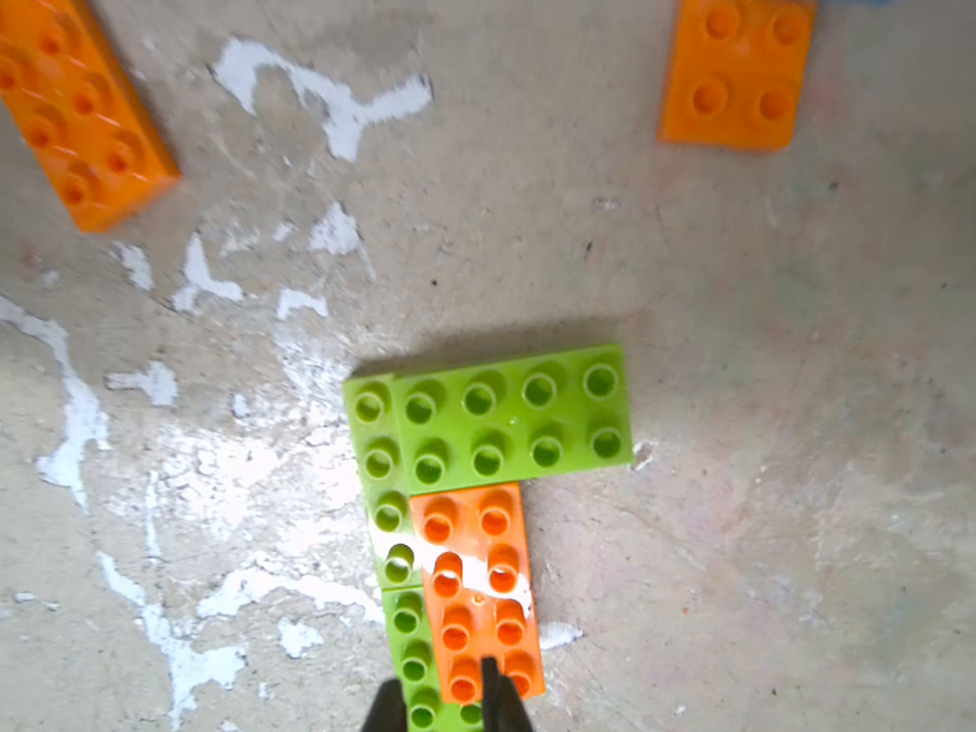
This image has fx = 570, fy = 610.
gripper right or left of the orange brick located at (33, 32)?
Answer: Right
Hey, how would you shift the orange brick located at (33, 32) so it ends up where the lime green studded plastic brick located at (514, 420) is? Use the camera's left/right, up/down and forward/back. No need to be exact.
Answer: Right by 13 cm, then down by 10 cm, then forward by 0 cm
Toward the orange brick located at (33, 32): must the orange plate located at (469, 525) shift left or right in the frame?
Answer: Left
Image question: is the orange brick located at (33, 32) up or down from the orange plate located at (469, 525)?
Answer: Up
